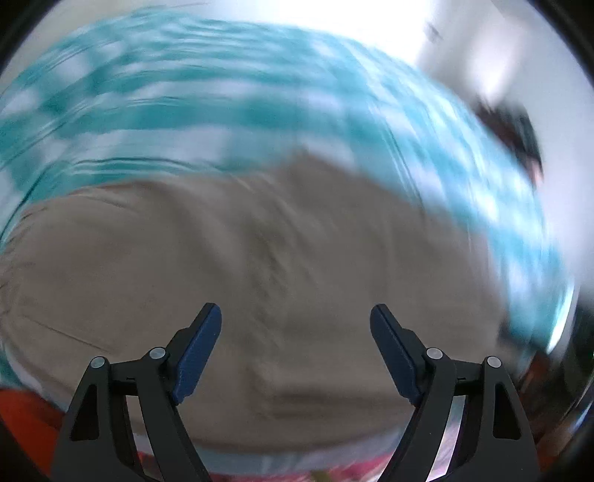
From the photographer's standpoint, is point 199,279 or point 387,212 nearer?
point 199,279

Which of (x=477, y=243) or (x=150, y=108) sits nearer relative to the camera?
(x=477, y=243)

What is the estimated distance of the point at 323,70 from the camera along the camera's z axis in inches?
18.98

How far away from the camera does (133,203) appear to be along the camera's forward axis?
173 mm

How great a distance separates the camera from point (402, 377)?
0.229ft

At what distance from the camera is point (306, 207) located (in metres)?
0.225

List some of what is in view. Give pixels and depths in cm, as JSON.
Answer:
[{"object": "pants", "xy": [278, 241], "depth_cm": 19.5}]

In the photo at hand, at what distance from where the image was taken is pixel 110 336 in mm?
110

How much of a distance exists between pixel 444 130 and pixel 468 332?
1.821 feet

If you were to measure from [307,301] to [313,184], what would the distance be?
13.2cm

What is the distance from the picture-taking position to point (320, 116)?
1.107ft

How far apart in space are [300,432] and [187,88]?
511mm

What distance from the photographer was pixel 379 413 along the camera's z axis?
0.402 ft

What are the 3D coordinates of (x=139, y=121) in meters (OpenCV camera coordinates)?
(-0.250, -0.200, 0.265)

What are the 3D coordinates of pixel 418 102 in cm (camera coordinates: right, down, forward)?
(38.4, -44.2, 53.2)

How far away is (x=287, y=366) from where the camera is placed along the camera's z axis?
0.136 meters

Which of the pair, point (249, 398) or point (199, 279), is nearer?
point (249, 398)

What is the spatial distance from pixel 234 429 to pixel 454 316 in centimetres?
21.7
